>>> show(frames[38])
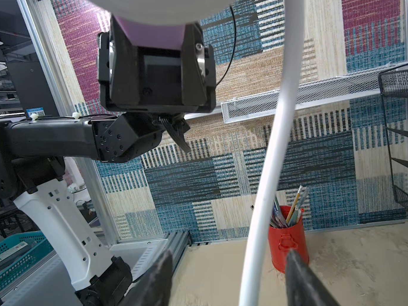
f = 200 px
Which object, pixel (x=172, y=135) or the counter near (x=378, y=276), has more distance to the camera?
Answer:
The counter near (x=378, y=276), by depth.
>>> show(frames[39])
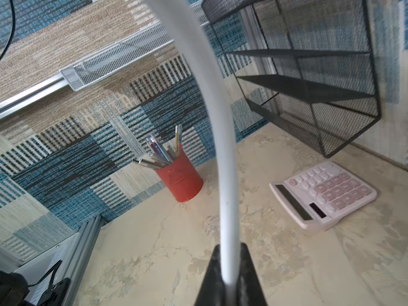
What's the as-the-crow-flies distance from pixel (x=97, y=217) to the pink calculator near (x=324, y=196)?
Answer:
approx 736 millimetres
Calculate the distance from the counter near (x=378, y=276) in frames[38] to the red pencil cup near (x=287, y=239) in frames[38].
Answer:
195 millimetres or so.
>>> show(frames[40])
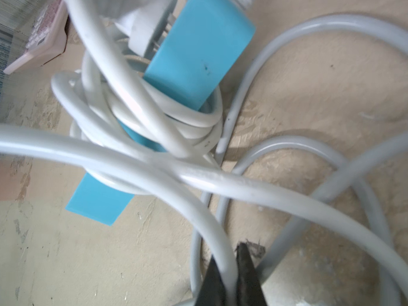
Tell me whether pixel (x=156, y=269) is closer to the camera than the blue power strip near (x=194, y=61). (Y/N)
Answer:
N.
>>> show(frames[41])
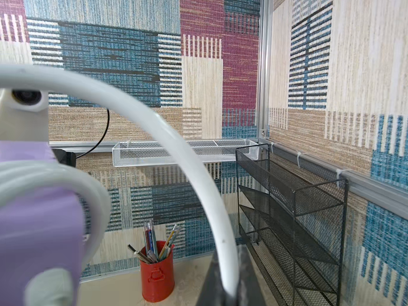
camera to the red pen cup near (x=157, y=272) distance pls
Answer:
581 millimetres from the camera.
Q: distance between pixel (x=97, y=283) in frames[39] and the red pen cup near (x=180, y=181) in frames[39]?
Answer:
~280 millimetres
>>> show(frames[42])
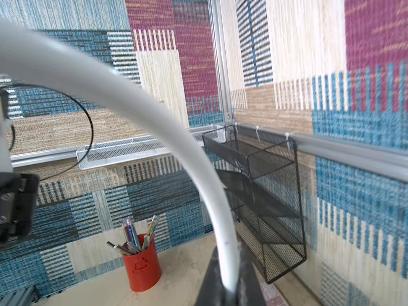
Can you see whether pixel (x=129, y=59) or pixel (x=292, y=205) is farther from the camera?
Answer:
Pixel (x=129, y=59) is deeper.
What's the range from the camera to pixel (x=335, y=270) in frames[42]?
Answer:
423 millimetres, roughly.
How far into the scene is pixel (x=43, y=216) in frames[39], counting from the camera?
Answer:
Roughly 744 millimetres.
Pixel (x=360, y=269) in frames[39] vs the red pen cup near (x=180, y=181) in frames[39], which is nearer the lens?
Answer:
pixel (x=360, y=269) in frames[39]
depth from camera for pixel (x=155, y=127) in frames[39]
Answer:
Maybe 688 millimetres.
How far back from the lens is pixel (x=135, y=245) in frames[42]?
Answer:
About 651 millimetres from the camera.
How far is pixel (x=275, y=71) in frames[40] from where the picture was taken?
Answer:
Its depth is about 124 millimetres.
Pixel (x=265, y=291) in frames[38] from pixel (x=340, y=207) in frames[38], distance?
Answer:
About 349 millimetres.
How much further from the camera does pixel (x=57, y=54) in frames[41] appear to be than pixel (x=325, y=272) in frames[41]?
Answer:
The gap is 136 millimetres.
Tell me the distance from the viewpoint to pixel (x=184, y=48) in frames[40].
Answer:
I'd say 97 millimetres.
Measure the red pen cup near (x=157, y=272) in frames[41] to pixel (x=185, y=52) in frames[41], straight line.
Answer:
roughly 619 millimetres
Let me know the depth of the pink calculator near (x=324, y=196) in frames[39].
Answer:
Approximately 331 millimetres.
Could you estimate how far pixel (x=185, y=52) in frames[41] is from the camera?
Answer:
It's about 656 millimetres away.
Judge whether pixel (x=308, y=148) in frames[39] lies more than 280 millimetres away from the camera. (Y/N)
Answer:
Y.
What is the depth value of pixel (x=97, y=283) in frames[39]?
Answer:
It's roughly 509 millimetres from the lens.
